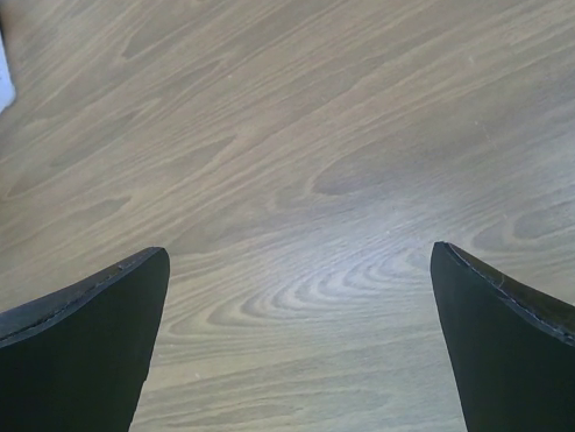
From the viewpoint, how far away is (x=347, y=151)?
0.310 metres

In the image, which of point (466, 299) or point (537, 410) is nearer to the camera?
point (537, 410)

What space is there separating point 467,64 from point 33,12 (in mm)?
567

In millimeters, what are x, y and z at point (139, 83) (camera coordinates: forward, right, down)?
(450, -144, -129)

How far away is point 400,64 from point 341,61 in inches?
1.80

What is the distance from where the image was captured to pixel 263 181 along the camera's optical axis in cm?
35.0

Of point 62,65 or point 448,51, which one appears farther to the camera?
point 62,65

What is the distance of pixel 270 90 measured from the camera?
1.162 ft

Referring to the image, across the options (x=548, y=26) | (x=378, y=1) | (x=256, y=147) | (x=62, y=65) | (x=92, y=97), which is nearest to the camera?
(x=548, y=26)

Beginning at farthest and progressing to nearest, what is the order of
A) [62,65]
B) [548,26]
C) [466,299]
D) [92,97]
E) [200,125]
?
[62,65], [92,97], [200,125], [548,26], [466,299]

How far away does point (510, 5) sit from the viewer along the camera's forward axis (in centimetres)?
25.6

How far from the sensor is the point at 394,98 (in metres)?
0.294

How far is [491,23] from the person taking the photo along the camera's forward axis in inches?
10.28

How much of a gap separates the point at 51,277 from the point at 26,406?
1.556 ft

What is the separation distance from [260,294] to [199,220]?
3.38 inches

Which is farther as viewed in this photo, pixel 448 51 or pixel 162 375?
pixel 162 375

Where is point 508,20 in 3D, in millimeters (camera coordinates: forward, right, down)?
(256, 129, -115)

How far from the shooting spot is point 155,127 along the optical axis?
42.9cm

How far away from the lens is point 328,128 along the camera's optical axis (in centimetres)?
32.1

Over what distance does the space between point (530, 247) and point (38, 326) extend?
23.4 cm

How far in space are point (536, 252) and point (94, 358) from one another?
221 mm

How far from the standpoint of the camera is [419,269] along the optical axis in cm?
27.5

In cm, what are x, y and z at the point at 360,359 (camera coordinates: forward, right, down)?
(29.4, 4.6, 9.1)
